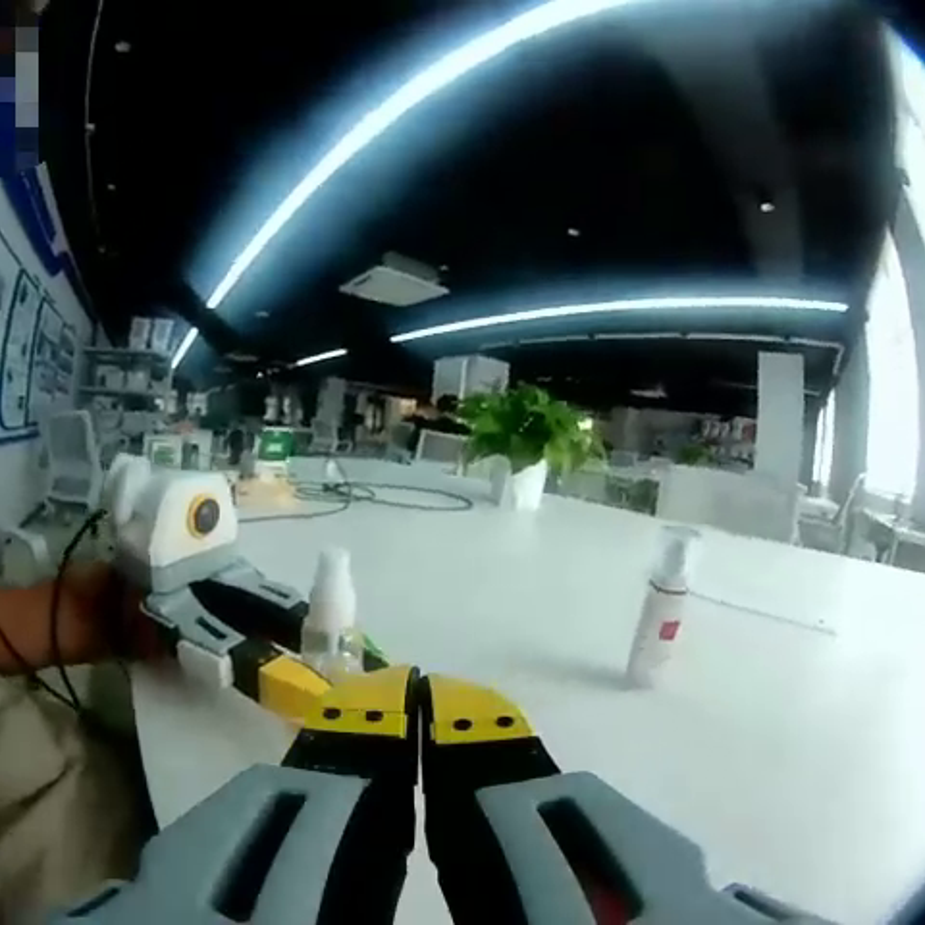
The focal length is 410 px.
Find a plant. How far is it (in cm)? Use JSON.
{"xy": [521, 424], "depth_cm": 93.7}
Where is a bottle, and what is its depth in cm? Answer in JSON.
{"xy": [332, 646], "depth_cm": 18.8}
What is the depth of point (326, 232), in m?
3.310
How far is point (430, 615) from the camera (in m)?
0.364
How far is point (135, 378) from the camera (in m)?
4.268
